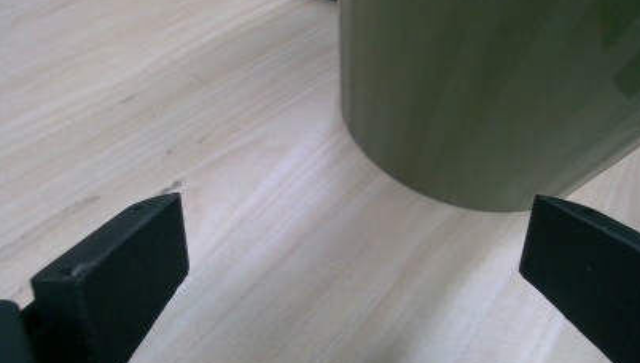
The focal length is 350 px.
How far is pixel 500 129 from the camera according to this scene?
0.430ft

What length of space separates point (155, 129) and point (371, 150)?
0.433 ft

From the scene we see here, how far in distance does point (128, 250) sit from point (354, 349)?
0.11m

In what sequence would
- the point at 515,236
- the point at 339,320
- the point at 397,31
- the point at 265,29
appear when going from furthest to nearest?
the point at 265,29 → the point at 515,236 → the point at 339,320 → the point at 397,31

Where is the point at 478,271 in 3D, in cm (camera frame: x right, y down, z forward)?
(7.5, 4.3, 16.3)

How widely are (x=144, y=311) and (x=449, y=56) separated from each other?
4.56 inches

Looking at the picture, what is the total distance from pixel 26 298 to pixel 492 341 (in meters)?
0.20

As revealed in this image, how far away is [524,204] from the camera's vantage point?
0.571 ft

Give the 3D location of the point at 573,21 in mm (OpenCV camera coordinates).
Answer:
(68, -43, 92)

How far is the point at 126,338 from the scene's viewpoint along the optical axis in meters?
0.06

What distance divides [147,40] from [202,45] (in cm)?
4.4

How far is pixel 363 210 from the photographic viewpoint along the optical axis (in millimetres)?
181

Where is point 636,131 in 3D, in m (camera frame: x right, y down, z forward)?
(0.117, -0.019, 0.126)

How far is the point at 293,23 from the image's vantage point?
282 mm

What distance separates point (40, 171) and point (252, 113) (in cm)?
12.2

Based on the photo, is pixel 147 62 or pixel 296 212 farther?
pixel 147 62

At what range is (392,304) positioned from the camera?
0.15 m

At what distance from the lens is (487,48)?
0.353 feet

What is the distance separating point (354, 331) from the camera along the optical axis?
14.7cm

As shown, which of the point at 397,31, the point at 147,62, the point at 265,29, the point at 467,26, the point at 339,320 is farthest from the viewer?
the point at 265,29

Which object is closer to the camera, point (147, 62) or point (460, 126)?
point (460, 126)

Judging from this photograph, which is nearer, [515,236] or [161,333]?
[161,333]

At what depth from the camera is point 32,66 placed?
9.76 inches
